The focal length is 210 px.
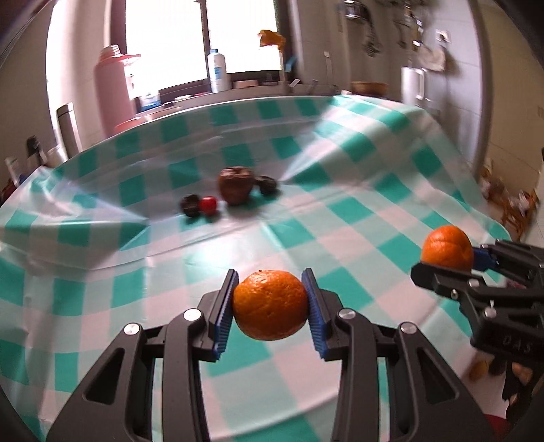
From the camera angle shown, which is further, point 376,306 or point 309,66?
point 309,66

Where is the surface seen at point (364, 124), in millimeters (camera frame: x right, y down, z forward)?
(201, -213, 383)

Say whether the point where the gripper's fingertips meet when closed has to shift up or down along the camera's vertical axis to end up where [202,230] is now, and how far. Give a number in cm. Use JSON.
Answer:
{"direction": "up", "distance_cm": 2.5}

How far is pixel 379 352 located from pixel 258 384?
0.12m

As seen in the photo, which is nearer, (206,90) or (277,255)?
(277,255)

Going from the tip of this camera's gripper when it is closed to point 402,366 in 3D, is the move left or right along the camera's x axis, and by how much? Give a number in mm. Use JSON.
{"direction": "right", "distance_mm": 45}

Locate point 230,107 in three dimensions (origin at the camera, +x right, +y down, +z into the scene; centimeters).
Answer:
(-9.5, -26.9, 42.9)

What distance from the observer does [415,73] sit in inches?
25.68

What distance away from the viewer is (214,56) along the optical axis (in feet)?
2.54

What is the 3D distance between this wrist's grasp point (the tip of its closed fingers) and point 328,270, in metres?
0.11

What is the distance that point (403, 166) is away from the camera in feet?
1.12

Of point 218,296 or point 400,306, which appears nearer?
point 218,296

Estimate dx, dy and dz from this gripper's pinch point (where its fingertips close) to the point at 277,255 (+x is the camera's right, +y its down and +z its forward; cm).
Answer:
(0.8, 0.3, 11.9)

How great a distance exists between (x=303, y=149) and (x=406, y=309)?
0.37 metres

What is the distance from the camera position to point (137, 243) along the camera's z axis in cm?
29.0

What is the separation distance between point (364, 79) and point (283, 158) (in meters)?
1.12

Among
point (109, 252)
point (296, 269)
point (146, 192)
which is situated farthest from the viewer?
point (146, 192)

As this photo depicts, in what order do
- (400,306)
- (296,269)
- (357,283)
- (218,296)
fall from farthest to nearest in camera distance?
(296,269), (357,283), (400,306), (218,296)

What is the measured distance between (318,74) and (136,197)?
3.848 ft

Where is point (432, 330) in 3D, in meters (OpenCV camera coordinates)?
(0.156, 0.103, 0.137)

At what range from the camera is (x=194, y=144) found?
39.3 cm

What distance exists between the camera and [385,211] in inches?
11.85

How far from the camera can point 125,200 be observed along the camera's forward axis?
338 mm

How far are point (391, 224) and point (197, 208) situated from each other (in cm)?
30.7

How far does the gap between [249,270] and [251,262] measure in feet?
0.04

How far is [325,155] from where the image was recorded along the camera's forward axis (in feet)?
1.27

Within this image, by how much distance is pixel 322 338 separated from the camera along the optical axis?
0.07 meters
